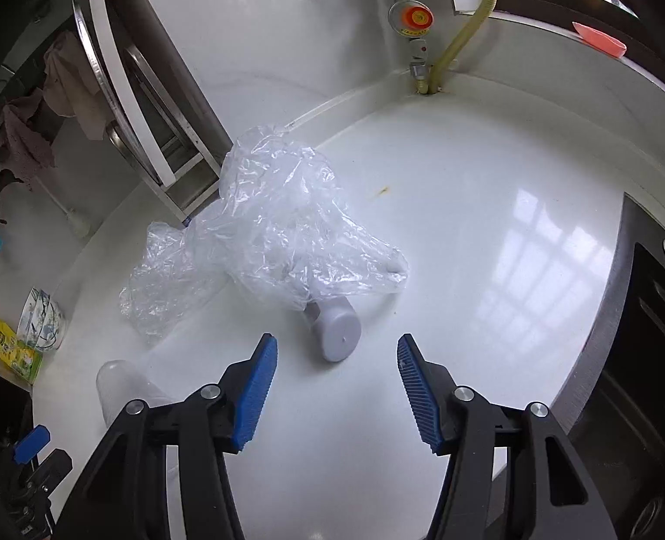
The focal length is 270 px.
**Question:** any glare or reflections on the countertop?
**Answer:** Yes, a bright window-like reflection shows on the right side of the white counter.

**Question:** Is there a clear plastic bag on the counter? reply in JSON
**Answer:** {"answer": "yes"}

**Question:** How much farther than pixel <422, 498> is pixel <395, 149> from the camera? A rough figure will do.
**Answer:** About 6 inches

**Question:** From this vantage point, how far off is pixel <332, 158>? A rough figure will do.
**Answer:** About 11 inches

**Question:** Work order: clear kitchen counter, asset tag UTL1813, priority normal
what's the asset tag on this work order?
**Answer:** The asset tag is UTL1813.

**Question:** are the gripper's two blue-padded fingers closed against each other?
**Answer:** No, there is a wide gap between them.

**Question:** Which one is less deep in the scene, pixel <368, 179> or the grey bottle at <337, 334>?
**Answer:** The grey bottle at <337, 334>

